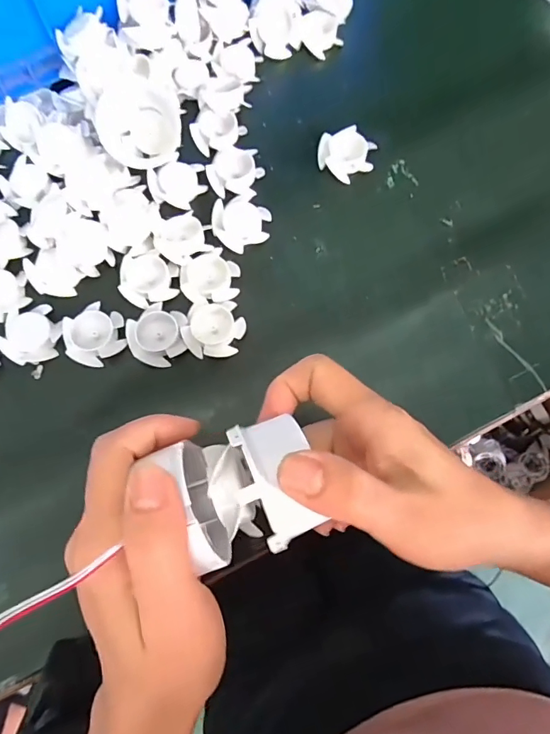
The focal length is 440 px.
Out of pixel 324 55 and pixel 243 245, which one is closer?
pixel 243 245

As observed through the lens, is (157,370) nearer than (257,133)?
Yes

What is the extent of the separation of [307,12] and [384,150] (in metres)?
0.140

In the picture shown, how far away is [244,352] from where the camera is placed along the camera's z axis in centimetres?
29.7

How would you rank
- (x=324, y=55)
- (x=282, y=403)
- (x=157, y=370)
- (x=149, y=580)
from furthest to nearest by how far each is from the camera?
(x=324, y=55), (x=157, y=370), (x=282, y=403), (x=149, y=580)

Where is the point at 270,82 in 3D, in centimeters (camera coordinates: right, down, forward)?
(-0.3, -23.2, 36.2)

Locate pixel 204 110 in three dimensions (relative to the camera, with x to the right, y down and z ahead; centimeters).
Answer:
(-5.4, -19.7, 34.1)

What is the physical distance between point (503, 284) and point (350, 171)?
13.6 cm

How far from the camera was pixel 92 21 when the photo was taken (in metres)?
0.320

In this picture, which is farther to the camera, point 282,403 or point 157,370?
point 157,370

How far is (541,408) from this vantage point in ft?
2.872

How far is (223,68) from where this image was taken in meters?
0.355

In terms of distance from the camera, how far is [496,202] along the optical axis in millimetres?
324

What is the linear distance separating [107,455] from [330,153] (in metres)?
0.267

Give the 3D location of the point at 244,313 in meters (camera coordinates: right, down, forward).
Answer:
(-0.021, -0.037, 0.305)

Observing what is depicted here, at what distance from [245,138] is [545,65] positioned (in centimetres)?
27.0

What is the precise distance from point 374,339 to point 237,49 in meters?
0.264

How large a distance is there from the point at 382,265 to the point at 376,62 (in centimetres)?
19.6

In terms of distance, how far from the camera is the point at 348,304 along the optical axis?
0.306 m

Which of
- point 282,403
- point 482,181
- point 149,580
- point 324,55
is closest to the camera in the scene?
point 149,580

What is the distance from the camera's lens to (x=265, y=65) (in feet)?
1.193

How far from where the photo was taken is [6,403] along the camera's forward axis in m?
0.290

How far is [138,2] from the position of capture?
323 millimetres
